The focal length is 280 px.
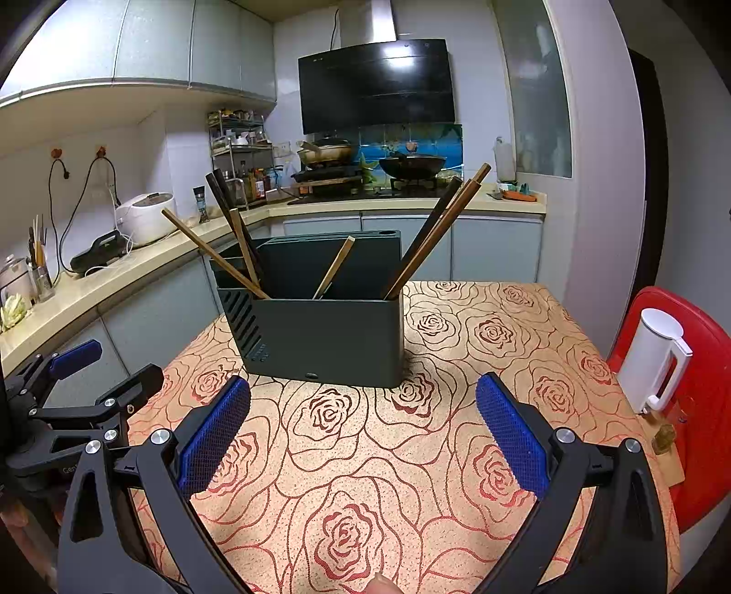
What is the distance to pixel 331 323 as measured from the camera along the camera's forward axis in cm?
28.3

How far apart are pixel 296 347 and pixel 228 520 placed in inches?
7.96

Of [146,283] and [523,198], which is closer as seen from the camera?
[146,283]

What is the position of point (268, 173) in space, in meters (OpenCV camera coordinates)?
(-0.572, -0.761, 1.513)

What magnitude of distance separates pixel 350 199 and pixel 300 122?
80.4cm

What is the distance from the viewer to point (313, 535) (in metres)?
0.159

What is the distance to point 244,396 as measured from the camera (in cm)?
10.3

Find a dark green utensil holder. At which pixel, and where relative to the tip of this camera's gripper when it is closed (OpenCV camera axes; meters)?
[328, 338], offset (-0.038, 0.004, 0.164)

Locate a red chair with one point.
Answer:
[703,411]

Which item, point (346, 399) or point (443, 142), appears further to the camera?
point (443, 142)

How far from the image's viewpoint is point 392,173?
1196 millimetres

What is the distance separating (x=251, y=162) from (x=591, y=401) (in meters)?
1.762

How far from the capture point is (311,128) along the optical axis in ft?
4.464

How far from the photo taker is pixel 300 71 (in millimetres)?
1193

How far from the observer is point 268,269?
1.032ft

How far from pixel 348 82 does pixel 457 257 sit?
1.113 meters

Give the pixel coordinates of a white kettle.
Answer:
[654,360]

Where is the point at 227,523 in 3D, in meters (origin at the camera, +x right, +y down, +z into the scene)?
(-0.116, 0.190, 0.161)

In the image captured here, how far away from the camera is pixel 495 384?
9.7 centimetres

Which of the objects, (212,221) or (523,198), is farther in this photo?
(212,221)
